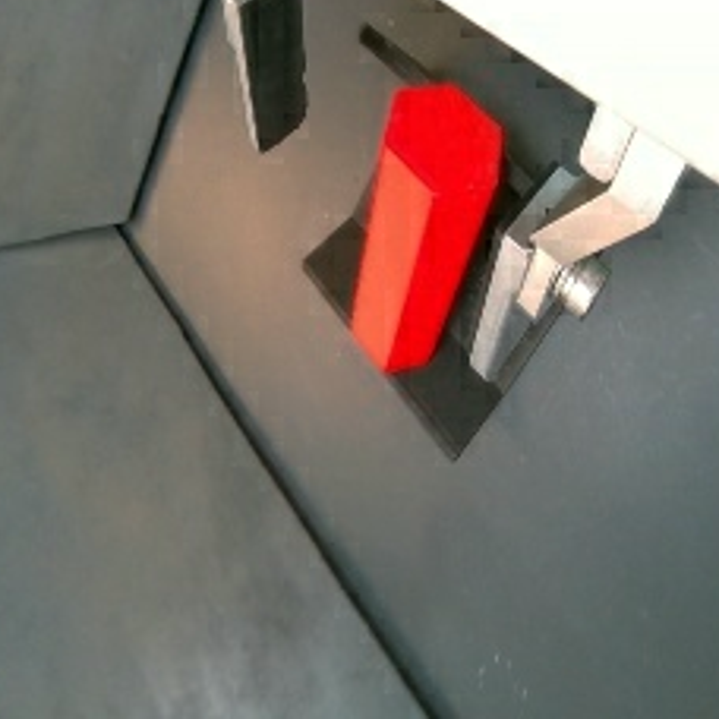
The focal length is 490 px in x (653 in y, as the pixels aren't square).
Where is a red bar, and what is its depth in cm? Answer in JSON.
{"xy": [443, 156], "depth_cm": 18.4}
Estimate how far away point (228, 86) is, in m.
0.351
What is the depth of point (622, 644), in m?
0.250
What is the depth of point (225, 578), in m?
0.326
